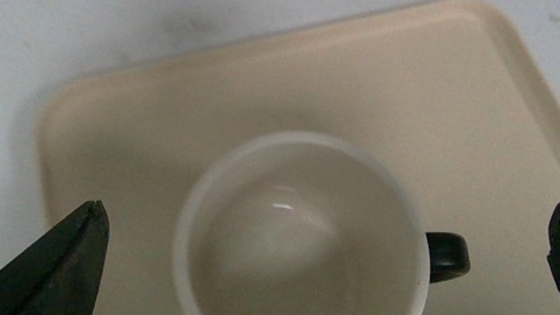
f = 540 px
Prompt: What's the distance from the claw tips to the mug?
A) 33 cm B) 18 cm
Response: B

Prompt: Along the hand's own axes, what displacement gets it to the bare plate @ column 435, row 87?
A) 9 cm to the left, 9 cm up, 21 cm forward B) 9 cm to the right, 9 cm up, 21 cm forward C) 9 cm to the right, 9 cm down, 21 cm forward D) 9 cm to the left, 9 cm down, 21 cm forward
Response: C

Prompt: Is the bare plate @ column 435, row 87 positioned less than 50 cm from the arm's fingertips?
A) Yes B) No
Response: A

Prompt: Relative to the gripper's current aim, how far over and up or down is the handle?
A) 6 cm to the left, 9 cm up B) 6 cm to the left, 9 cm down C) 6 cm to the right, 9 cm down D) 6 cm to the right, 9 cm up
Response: C

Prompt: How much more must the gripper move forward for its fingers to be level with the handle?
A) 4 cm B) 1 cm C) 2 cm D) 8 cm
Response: D

